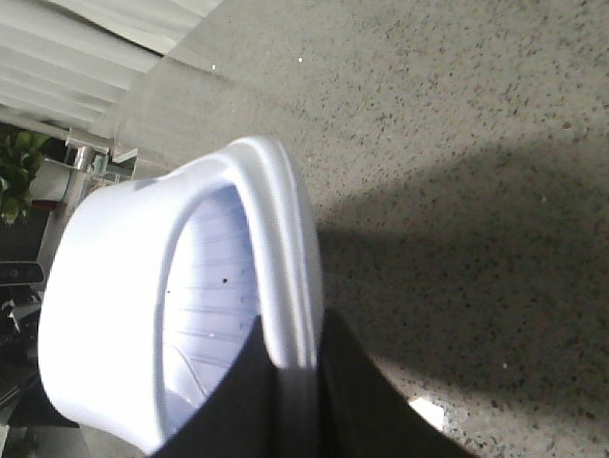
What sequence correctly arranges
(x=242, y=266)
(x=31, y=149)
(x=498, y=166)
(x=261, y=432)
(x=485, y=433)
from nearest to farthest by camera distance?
(x=261, y=432), (x=242, y=266), (x=485, y=433), (x=498, y=166), (x=31, y=149)

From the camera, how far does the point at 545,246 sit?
209mm

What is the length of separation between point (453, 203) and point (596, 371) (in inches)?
3.92

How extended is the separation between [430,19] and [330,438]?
11.52 inches

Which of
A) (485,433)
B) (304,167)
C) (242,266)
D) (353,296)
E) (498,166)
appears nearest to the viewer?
(242,266)

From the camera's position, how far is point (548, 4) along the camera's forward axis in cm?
23.6

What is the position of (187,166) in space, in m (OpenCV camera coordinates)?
(-0.033, -0.017, 0.140)

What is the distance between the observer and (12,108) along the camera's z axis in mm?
1505

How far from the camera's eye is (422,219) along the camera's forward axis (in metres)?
0.269

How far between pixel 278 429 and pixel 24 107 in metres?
1.672

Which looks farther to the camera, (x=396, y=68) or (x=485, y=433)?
(x=396, y=68)

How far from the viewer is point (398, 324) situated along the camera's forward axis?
265mm

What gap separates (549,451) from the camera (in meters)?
0.188

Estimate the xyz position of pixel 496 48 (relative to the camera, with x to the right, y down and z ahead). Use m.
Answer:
(0.097, -0.091, 0.256)

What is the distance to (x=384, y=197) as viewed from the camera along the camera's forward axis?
300mm

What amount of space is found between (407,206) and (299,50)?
23.1 centimetres

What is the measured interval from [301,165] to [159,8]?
501mm

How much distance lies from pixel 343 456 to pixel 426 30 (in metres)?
0.290

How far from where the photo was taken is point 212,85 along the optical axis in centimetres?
63.7

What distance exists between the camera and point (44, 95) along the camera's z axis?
4.442ft

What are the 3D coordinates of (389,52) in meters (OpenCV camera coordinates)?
(0.056, -0.116, 0.332)

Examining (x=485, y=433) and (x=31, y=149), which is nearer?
(x=485, y=433)
